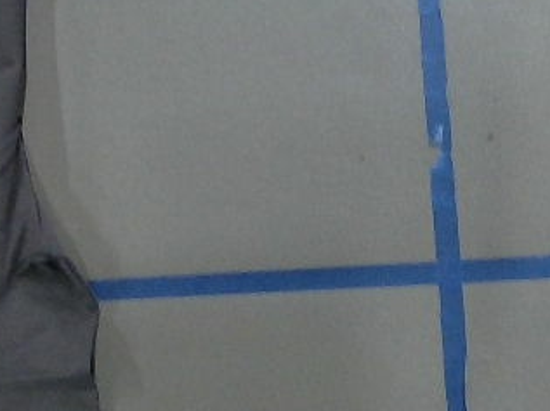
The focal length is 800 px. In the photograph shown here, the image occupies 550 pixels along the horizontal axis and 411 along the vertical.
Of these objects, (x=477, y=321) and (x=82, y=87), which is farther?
(x=82, y=87)

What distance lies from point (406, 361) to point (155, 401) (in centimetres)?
11.2

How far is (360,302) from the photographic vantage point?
35.0cm

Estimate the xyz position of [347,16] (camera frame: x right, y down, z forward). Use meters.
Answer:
(0.032, -0.084, 0.359)

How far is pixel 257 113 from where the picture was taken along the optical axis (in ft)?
1.180

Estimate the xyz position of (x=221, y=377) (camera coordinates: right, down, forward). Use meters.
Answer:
(-0.024, 0.076, 0.353)

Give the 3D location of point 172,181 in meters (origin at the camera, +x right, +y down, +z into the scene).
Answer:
(-0.046, -0.011, 0.361)

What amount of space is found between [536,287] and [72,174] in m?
0.210

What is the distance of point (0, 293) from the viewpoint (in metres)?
0.358

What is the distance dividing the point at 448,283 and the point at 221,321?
100mm

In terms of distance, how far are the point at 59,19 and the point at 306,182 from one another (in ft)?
0.457

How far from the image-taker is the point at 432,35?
0.355 m

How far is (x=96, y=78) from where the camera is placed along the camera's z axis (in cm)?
36.8

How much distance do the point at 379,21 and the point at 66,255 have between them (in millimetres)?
175

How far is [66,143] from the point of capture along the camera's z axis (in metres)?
0.367

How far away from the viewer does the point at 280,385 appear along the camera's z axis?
0.351 meters

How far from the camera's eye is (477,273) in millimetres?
346

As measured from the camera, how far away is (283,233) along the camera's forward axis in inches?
13.98

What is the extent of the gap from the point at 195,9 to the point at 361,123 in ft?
0.304
